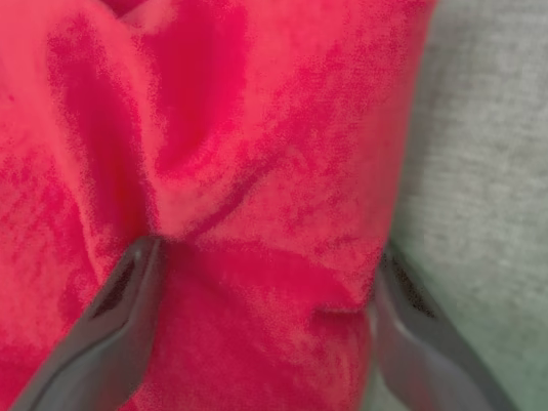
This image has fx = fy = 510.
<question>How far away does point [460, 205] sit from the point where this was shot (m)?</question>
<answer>0.090 metres</answer>
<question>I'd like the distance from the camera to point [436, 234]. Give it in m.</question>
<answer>0.093 metres</answer>
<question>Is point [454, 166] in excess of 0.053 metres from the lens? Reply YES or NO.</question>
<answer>YES</answer>
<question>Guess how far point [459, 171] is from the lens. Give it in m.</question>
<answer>0.090 metres</answer>
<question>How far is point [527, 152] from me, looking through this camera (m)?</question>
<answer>0.084 metres</answer>
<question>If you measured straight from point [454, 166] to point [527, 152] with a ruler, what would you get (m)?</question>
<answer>0.012 metres</answer>
